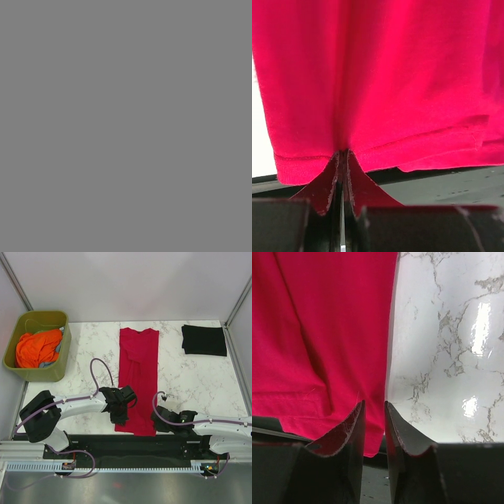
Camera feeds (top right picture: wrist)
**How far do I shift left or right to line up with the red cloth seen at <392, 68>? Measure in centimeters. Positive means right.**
2.6

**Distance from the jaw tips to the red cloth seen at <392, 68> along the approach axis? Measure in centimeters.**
2.3

